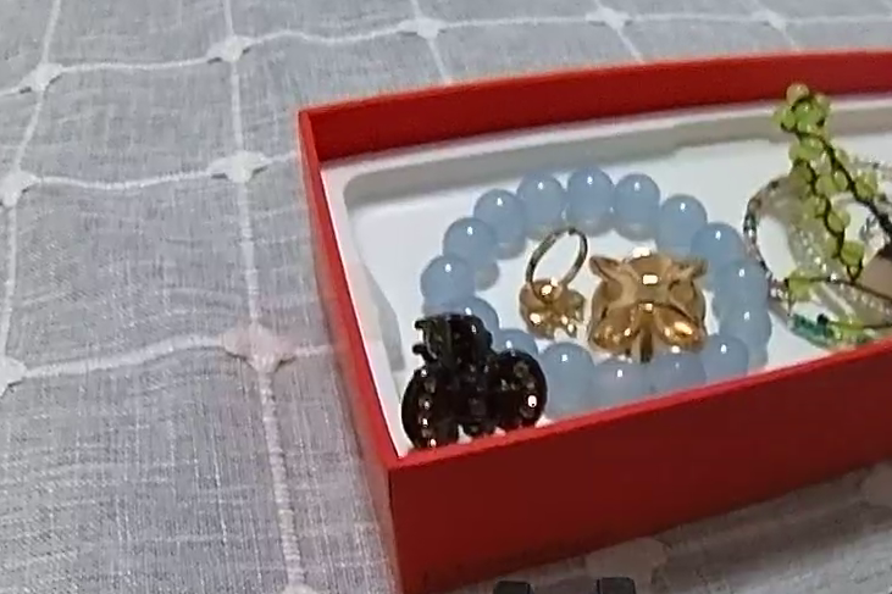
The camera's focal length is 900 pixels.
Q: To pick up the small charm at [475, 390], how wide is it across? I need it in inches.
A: 0.9 inches
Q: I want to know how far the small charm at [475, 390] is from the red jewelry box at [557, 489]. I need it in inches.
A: 1.0 inches
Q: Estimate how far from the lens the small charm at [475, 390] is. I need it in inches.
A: 6.0 inches
